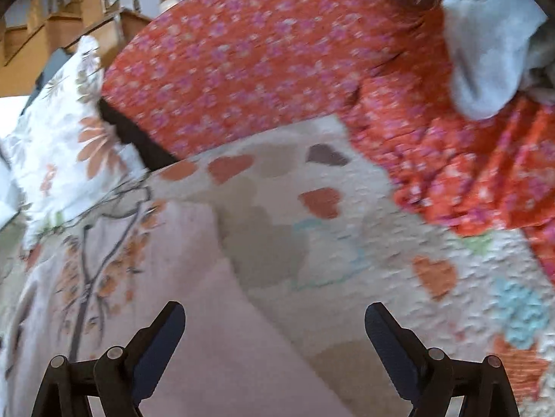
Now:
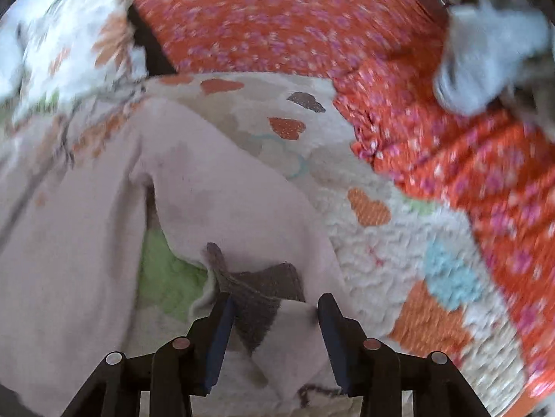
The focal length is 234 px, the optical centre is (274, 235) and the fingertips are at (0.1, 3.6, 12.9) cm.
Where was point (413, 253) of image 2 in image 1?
[486, 306]
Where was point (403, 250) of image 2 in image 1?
[477, 307]
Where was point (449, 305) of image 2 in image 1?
[526, 343]
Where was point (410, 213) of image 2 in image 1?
[473, 258]
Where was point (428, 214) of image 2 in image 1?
[488, 249]
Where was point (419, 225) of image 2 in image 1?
[484, 266]
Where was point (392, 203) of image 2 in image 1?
[455, 255]
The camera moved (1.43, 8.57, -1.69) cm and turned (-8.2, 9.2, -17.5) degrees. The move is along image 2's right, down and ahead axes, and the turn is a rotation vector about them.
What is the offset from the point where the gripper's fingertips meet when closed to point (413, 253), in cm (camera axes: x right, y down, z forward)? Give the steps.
In image 1: (486, 306)
Lens distortion: too large to triangulate
Depth: about 21.3 cm
Right of the camera: about 14.4 cm
Down from the camera: about 1.9 cm
From the fingertips = (right, down, depth) - fingertips = (14.4, 1.9, 21.3) - (0.1, 3.6, 12.9) = (14.3, -1.7, 8.4) cm
Between the fingers? no
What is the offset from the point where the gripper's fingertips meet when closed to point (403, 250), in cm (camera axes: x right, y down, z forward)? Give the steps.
In image 1: (477, 307)
Lens distortion: too large to triangulate
Depth: about 21.5 cm
Right of the camera: about 13.2 cm
Down from the camera: about 1.5 cm
From the fingertips = (right, down, depth) - fingertips = (13.2, 1.5, 21.5) - (0.1, 3.6, 12.9) = (13.1, -2.1, 8.6) cm
Between the fingers? no
